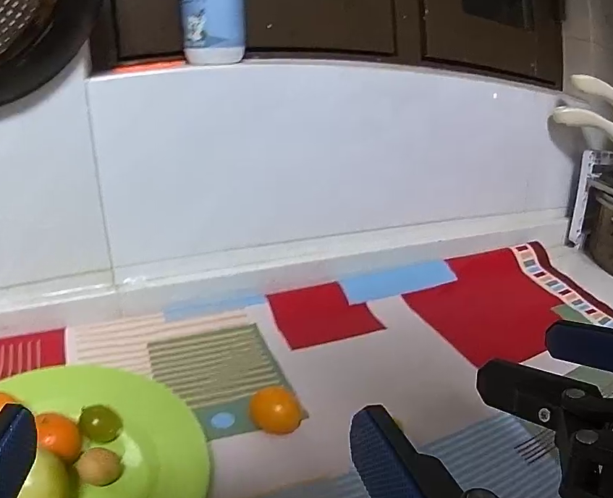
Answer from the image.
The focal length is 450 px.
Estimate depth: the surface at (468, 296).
Around 0.501 m

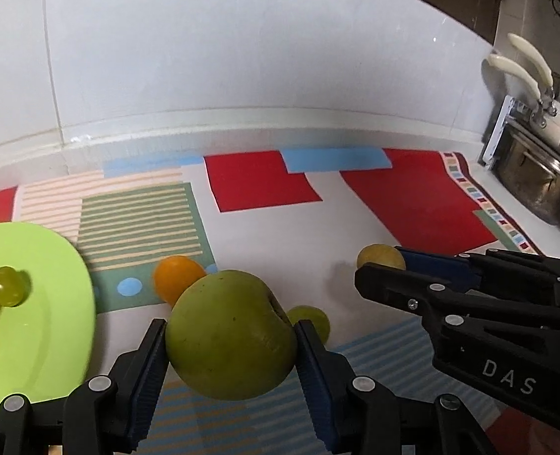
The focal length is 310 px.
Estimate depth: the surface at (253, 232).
Around 0.252 m

